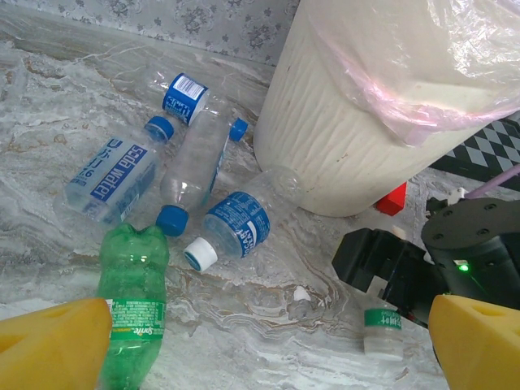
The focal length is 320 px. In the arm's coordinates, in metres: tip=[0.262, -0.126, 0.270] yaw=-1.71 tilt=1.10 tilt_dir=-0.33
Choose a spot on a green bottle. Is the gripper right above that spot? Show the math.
Green bottle: pixel (130, 317)
Spot straight below the gripper: (170, 385)
Error right in the picture ≈ -0.045 m
Error up in the picture ≈ 0.041 m
Picture right, in the arm's axes = (cos(yaw), sin(yaw)) = (cos(-1.71), sin(-1.71)) = (-0.139, -0.990)
Picture up, in the arm's axes = (-sin(yaw), cos(yaw)) = (0.990, -0.139)
Move = error right · picture right + error up · picture up = -0.045 · (-0.139, -0.990) + 0.041 · (0.990, -0.139) = (0.047, 0.039) m
New position = tip + move = (0.262, -0.126) + (0.047, 0.039) = (0.309, -0.087) m
Length of the move = √(0.047² + 0.039²) = 0.061 m
Lined up (within 0.02 m)? 0.061 ≥ 0.02, so no
